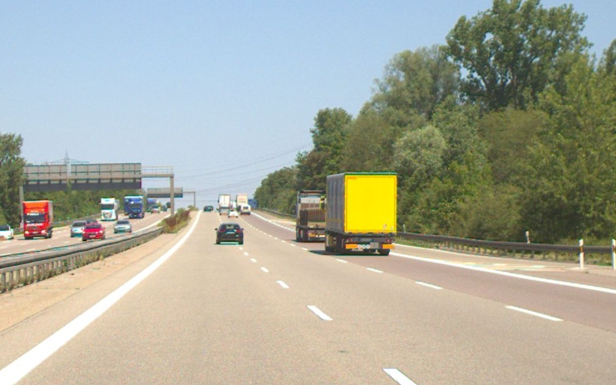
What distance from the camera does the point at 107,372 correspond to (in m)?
21.9

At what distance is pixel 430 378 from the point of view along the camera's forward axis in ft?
70.7

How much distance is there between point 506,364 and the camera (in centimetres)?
2387

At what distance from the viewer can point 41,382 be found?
813 inches

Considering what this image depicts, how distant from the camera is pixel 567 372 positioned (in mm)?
22453

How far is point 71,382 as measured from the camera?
813 inches

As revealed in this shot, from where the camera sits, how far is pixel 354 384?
20.4 metres
